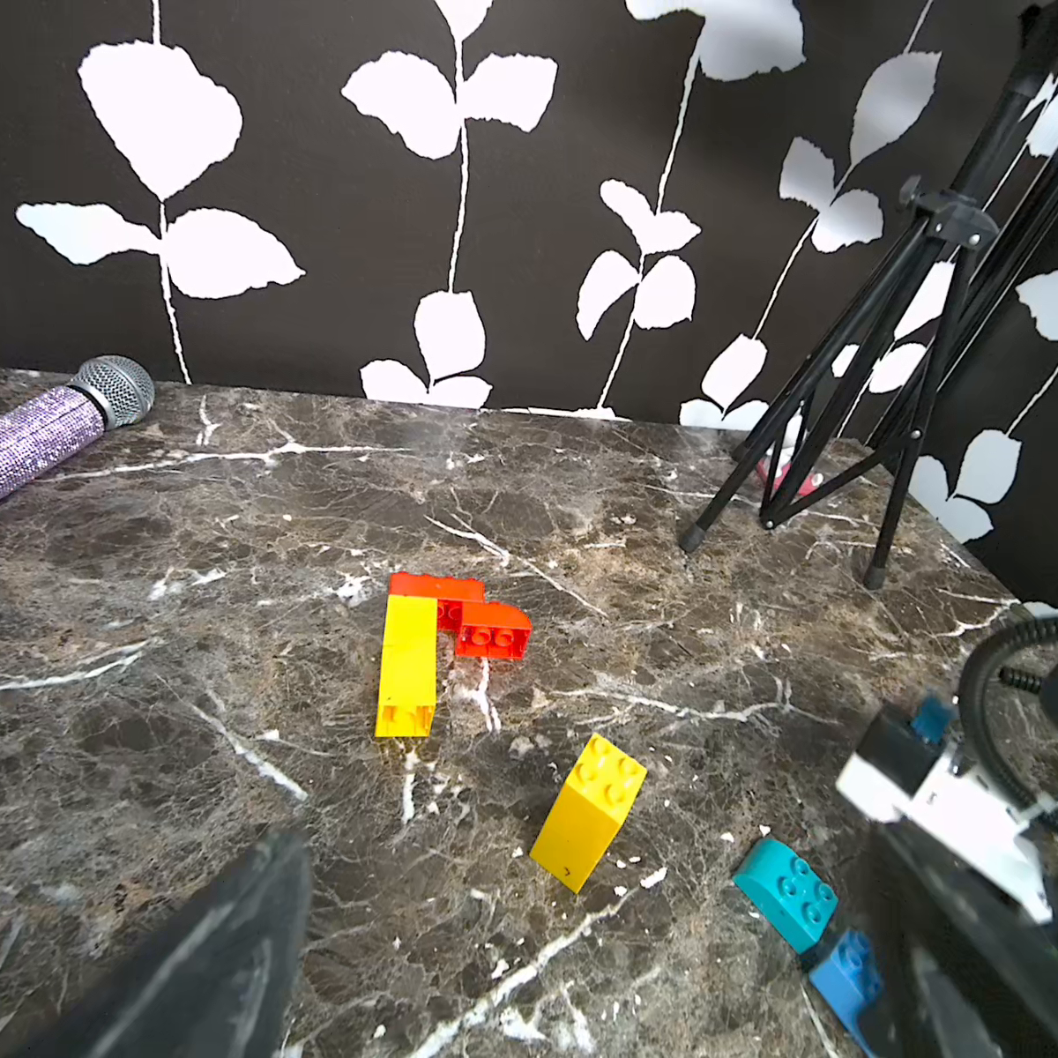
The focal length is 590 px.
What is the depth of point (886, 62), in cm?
57.6
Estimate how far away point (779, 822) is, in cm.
38.4
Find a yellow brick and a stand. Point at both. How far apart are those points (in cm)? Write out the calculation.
Yellow brick: at (605, 780), depth ~ 28.5 cm
Stand: at (952, 226), depth ~ 43.8 cm
Offset in the image plane ~ 41.5 cm
Depth offset = 43.8 - 28.5 = 15.3 cm
Straight-line distance = sqrt(offset in the image plane**2 + depth offset**2) = sqrt(41.5**2 + 15.3**2) = 44.2 cm
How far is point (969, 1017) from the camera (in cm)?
7.7
